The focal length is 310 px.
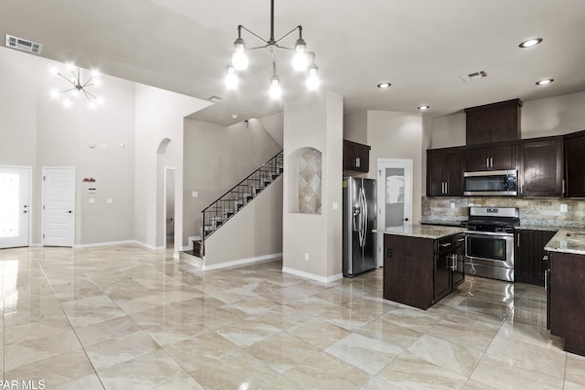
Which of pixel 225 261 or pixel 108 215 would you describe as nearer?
pixel 225 261

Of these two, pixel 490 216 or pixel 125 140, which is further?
pixel 125 140

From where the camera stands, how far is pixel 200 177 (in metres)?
7.18

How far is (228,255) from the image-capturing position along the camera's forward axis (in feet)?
20.4

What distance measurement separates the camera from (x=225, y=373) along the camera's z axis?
2437 mm

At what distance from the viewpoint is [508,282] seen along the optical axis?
5107 millimetres

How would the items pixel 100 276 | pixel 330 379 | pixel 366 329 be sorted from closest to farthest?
1. pixel 330 379
2. pixel 366 329
3. pixel 100 276

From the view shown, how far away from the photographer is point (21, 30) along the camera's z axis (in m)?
3.02

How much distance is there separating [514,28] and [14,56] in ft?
34.2

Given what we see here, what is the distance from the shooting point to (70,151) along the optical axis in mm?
8279

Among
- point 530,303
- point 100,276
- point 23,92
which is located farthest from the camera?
point 23,92

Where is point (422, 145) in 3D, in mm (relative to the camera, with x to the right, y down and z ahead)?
(2647, -1009, 6327)

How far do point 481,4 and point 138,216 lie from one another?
8987 mm

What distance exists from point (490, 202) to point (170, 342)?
5.82 meters

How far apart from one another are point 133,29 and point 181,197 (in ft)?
13.9

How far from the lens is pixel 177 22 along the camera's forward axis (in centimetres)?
292

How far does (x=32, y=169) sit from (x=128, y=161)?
7.43 feet

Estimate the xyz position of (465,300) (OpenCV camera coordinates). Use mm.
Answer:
(2356, 1431, 4238)

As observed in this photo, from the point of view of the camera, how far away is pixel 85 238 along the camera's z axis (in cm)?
833

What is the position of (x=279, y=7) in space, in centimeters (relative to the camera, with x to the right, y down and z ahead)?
(-11, -163, 269)

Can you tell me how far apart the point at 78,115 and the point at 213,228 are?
515cm

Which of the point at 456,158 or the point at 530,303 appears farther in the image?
the point at 456,158

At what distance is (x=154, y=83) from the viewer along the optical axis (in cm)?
455
